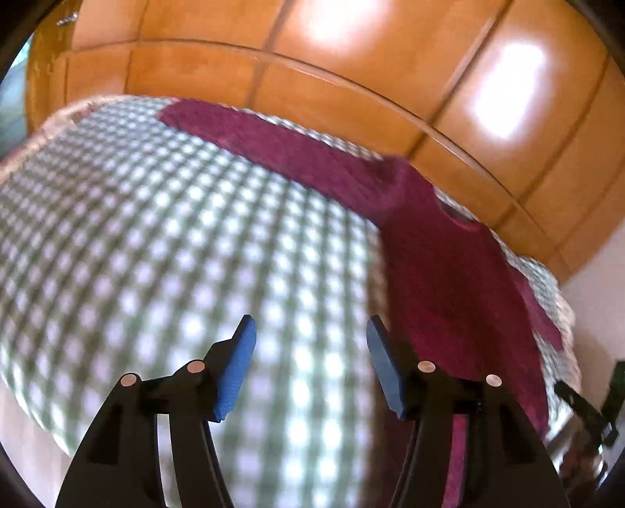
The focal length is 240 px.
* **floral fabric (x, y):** Floral fabric not visible
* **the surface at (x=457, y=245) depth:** 35.0 centimetres
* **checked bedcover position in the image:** (x=156, y=242)
